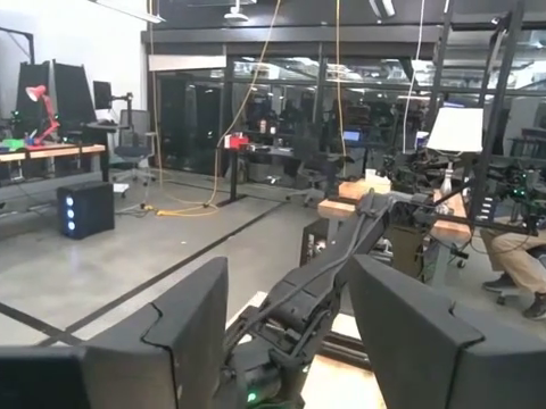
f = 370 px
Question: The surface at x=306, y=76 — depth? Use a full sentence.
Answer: The estimated depth of the surface at x=306, y=76 from the camera is 505.5 cm.

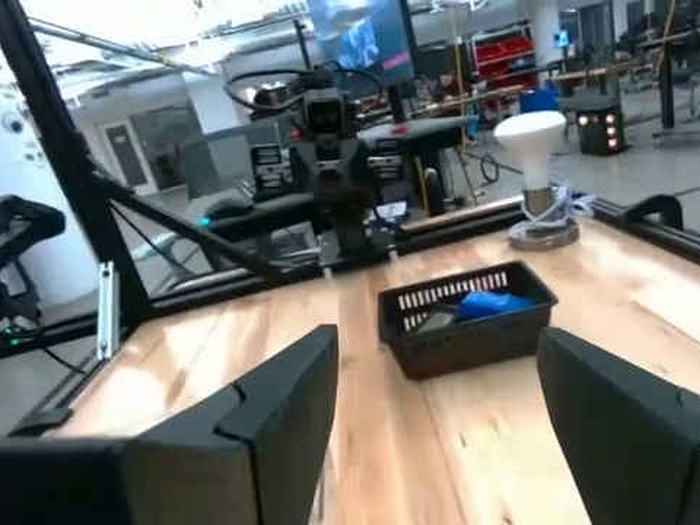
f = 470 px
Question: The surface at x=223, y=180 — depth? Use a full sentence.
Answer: The estimated depth of the surface at x=223, y=180 from the camera is 199.5 cm.

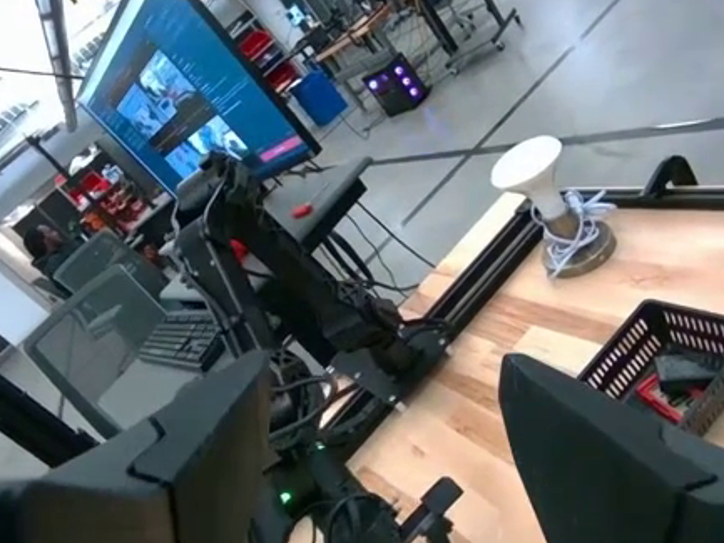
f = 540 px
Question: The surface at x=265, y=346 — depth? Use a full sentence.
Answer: The estimated depth of the surface at x=265, y=346 from the camera is 52.6 cm.

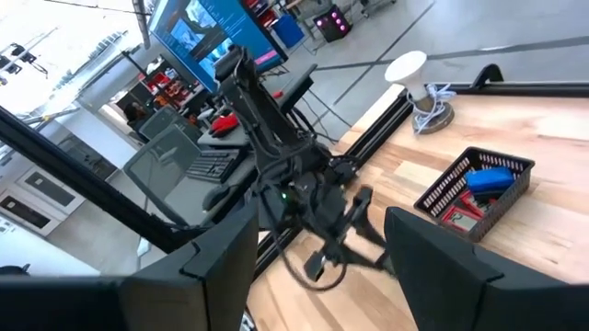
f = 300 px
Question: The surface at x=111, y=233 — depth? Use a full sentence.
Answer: The estimated depth of the surface at x=111, y=233 from the camera is 451.6 cm.

